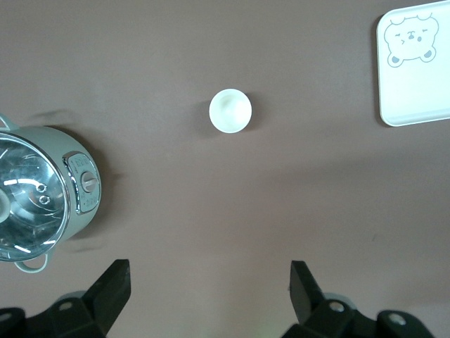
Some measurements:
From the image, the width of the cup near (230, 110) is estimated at 79 millimetres.
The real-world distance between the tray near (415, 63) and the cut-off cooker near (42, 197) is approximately 795 millimetres.
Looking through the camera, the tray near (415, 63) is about 536 millimetres away.
